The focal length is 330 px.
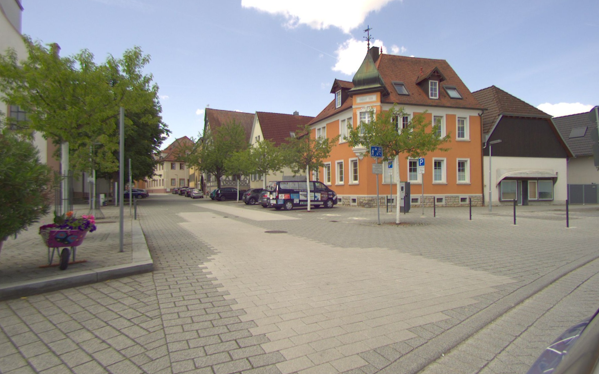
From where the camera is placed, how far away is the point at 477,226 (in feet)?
41.1

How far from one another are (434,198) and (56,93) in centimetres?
2419

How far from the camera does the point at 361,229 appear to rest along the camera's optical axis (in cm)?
1159

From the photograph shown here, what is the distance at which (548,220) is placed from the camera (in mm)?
14308

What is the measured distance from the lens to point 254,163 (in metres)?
28.1

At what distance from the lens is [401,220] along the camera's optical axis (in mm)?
14057

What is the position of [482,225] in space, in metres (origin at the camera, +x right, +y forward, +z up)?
(6.92, 12.61, -1.41)

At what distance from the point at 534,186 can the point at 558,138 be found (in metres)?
4.71

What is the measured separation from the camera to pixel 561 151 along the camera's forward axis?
28.8 m

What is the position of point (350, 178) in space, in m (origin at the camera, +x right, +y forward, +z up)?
(4.03, 26.06, 0.65)

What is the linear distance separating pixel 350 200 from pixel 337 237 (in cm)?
1642

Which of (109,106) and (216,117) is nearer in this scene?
(109,106)

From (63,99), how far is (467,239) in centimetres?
1167

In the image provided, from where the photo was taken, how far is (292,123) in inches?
1868

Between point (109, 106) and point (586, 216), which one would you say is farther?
point (586, 216)

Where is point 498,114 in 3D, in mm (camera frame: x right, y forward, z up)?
(16305, 27211, 5733)

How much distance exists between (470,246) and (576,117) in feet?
125

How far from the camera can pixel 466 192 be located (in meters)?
26.2

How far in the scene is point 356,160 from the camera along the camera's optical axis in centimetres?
2566

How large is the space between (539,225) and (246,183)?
45.2 metres

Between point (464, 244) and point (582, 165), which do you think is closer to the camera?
point (464, 244)

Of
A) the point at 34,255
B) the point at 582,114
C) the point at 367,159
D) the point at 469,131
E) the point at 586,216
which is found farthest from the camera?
the point at 582,114

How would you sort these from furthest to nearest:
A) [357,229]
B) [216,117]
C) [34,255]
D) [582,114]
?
[216,117]
[582,114]
[357,229]
[34,255]
